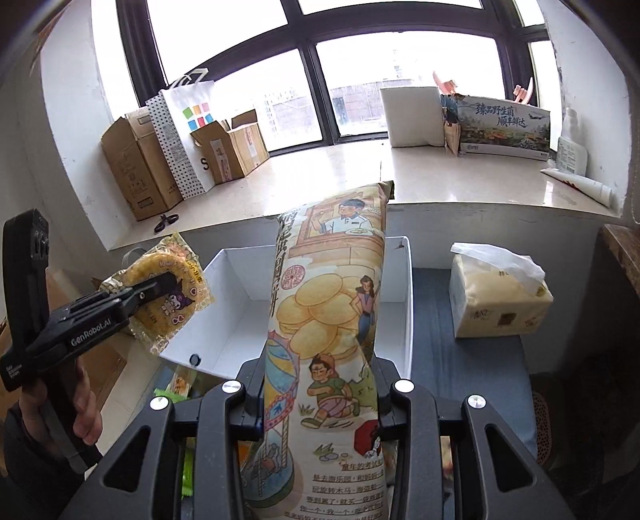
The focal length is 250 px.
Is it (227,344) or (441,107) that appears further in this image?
(441,107)

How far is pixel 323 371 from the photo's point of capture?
72mm

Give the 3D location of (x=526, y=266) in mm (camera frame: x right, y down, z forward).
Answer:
(247, -12, 210)

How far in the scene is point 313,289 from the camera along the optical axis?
89 mm

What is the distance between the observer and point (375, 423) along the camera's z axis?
0.064 meters

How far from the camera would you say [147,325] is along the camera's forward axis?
186 millimetres

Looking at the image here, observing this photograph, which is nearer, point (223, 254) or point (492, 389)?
point (492, 389)

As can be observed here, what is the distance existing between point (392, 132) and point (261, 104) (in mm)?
536

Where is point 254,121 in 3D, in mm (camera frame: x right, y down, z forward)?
(-230, -590, 775)

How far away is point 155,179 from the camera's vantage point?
63.5cm

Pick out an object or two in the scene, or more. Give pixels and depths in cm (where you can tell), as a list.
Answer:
- dark table (459, 360): 26.8 cm
- cracker pack (172, 296): 19.8 cm
- white box (404, 288)
- tissue pack (496, 296): 23.3 cm
- long illustrated cracker bag (328, 320): 8.0 cm

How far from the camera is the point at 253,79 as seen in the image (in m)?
0.696

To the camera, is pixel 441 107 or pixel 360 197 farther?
pixel 441 107

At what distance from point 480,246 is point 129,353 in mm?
1165

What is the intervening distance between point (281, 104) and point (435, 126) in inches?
22.42

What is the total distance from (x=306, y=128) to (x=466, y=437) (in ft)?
3.216

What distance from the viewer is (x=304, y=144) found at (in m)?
0.842

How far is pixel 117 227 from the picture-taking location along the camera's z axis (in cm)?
70.2
